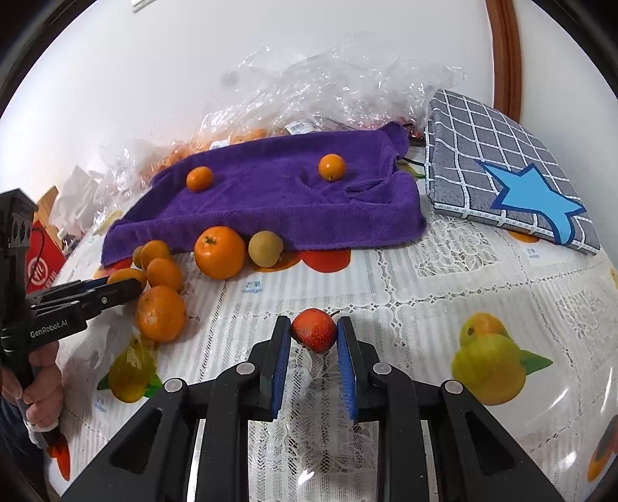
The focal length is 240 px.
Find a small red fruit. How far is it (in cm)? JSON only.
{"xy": [314, 335], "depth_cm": 10.4}
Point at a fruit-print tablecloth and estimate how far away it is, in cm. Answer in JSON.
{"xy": [444, 294], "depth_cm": 14.5}
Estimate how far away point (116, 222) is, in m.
0.223
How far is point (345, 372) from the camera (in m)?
0.084
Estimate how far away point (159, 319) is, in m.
0.133
